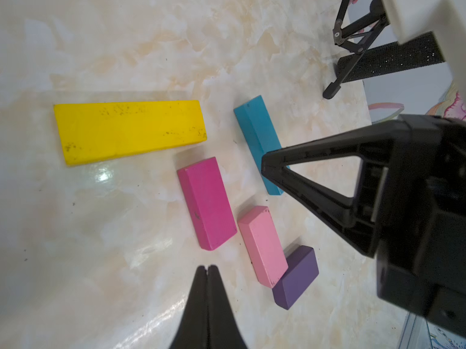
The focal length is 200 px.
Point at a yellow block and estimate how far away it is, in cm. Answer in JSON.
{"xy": [104, 131], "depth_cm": 11.3}
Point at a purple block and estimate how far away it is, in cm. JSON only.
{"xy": [300, 274], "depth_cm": 20.2}
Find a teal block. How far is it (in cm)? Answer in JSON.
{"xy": [252, 114], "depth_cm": 18.5}
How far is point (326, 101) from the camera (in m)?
0.304
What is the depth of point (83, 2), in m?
0.128
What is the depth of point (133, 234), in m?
0.129
